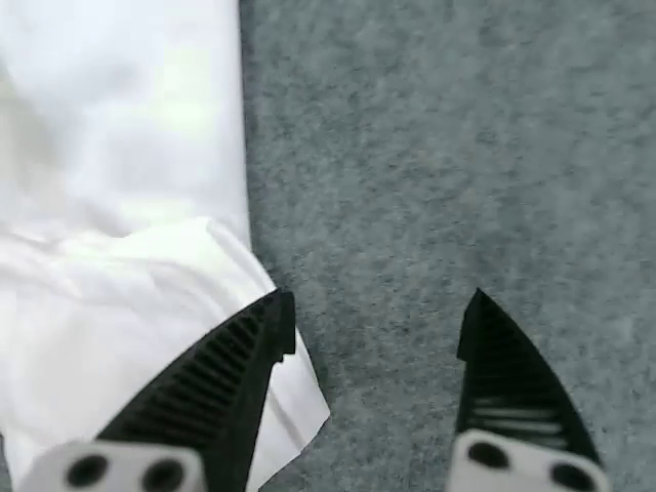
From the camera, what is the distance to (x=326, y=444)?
217mm

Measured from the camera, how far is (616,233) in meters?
0.206

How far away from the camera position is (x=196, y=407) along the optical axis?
89 millimetres

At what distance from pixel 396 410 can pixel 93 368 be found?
131 mm

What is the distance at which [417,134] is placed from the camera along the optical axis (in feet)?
0.576

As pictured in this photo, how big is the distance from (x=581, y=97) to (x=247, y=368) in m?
0.167

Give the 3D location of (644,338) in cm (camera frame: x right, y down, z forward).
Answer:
(15.8, 4.9, 22.8)

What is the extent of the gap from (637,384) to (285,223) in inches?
7.90

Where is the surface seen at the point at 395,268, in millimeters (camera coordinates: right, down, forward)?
(30, 12, 193)

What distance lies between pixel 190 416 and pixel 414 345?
0.138 metres

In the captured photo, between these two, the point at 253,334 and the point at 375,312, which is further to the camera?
the point at 375,312

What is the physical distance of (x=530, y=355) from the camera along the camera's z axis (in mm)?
102

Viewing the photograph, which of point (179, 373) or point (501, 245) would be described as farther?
point (501, 245)

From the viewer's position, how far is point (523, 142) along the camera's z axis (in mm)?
184

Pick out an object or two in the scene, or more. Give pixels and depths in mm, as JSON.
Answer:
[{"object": "table", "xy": [461, 154], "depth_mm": 181}]

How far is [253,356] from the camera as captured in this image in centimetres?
10.4

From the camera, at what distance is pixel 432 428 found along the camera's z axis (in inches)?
8.78

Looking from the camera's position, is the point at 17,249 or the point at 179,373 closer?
the point at 179,373
